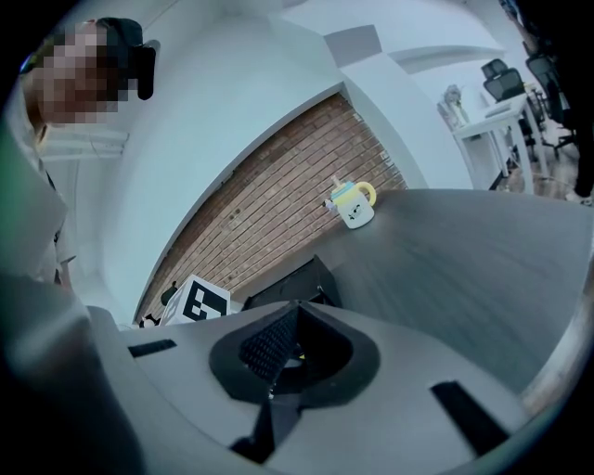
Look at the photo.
Operator: How much distance separates the camera from the surface at <315, 260>?
Robot: Estimated at 31.2 centimetres.
Operator: Let me know the depth of the surface at <389, 269>.
Robot: That's 23.7 centimetres.
Operator: is the surface at <174, 214> closer than 40 centimetres to the camera
Reply YES or NO.
Robot: NO
Operator: What's the depth to the mug located at <353, 204>?
Robot: 46.5 centimetres, roughly.
Operator: Find the real distance, not the image one, between the surface at <378, 202> and the surface at <315, 260>.
Robot: 45.7 centimetres
Operator: i need the depth for the surface at <320, 173>
Robot: The depth is 81.9 centimetres.
